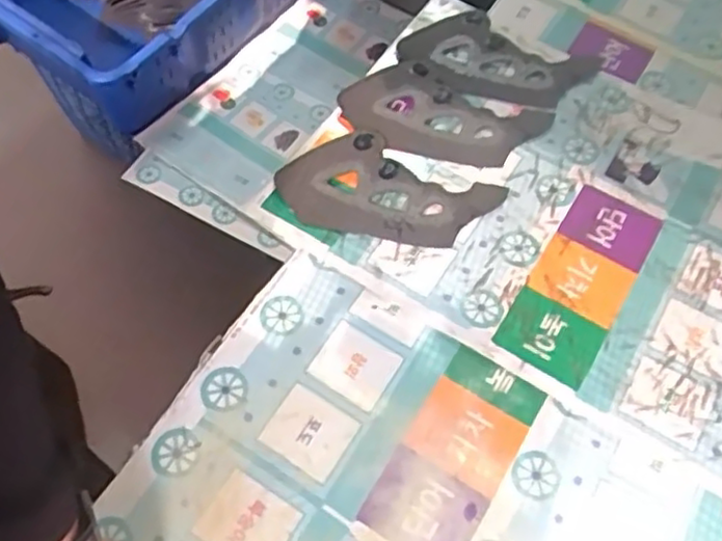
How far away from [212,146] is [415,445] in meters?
0.763

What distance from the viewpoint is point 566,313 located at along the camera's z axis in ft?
2.270

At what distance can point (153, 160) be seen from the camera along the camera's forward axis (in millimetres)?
1191

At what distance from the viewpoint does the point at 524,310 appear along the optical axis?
2.246 feet

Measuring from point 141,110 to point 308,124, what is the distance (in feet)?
0.920

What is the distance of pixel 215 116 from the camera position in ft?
4.126

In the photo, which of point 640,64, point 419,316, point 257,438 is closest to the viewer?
point 257,438

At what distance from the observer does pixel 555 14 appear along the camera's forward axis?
2.985ft

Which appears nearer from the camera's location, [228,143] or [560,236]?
[560,236]

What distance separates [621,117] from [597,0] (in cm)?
22.6

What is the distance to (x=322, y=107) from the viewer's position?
50.30 inches

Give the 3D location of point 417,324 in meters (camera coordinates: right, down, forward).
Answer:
(0.052, 0.050, 0.672)

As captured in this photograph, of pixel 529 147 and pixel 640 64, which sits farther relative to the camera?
pixel 640 64

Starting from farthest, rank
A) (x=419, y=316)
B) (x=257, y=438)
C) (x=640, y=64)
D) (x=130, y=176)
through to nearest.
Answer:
(x=130, y=176) > (x=640, y=64) > (x=419, y=316) > (x=257, y=438)

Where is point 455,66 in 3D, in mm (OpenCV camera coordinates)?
(109, -236, 831)

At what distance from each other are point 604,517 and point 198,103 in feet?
3.114

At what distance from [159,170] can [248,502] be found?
2.392 ft

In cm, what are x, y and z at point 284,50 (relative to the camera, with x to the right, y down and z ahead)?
(-14.9, -42.8, 139.2)

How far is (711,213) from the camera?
0.761 meters

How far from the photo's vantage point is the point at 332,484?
1.976ft

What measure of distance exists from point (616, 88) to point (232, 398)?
568 millimetres

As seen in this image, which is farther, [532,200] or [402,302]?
[532,200]

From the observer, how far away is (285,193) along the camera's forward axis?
2.389 feet
